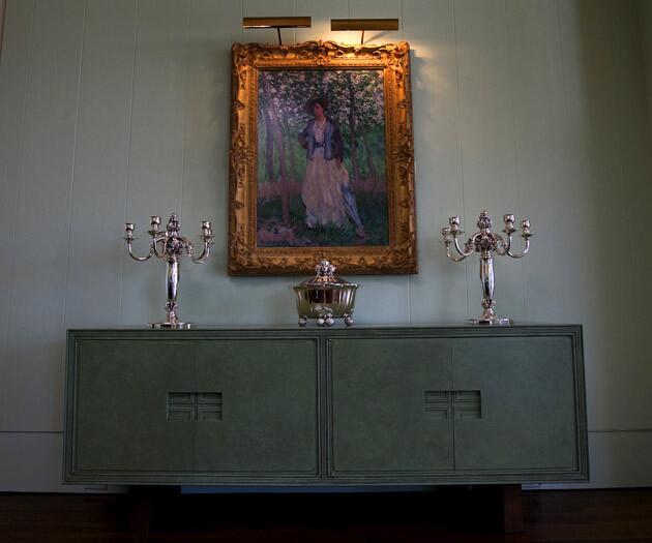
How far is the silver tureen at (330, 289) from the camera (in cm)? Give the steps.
Opposite edges: (325, 259), (325, 326)
Physical size ≈ 30.1 cm
Size in the image = 326 − 259 = 67 px
Focal length ≈ 480 px
Depth = focal length × physical size / size in the image = 480 × 30.1 / 67 = 215.6 cm
